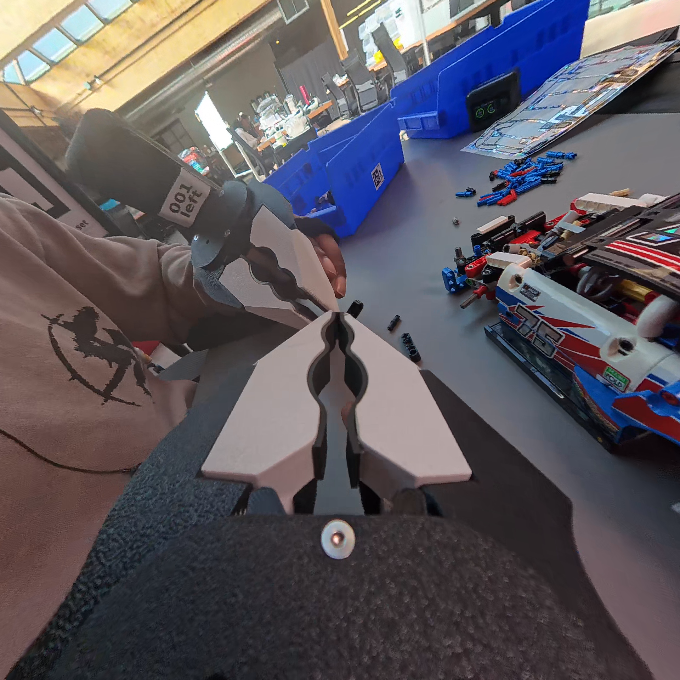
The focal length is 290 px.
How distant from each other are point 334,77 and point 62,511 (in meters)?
6.407

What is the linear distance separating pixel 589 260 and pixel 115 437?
319mm

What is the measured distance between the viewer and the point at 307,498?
7.09 inches

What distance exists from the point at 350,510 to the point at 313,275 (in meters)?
0.139

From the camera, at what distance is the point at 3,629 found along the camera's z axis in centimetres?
13.6

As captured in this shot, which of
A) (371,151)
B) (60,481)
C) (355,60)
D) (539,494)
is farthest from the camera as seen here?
(355,60)

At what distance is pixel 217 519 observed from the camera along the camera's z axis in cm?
5.6

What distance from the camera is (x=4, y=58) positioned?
11.577ft

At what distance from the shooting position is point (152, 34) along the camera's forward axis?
16.128 ft

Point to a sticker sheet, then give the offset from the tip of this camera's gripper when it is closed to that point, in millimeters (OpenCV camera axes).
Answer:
(574, 103), offset (294, -283, 206)

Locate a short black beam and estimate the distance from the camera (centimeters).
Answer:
(411, 346), 22.3 centimeters

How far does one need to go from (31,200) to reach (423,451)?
2.739ft

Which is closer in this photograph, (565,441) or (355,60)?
(565,441)

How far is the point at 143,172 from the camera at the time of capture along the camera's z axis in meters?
0.182

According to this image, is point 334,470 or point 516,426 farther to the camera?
point 334,470

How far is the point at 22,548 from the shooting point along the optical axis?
0.155 m

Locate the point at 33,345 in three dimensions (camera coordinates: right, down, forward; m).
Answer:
(-0.227, 0.004, 0.211)

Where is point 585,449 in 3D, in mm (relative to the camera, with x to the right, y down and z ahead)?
(117, 52, 135)

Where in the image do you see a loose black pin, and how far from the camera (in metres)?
(394,323), 0.252 metres

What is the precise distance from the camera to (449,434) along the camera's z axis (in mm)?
73
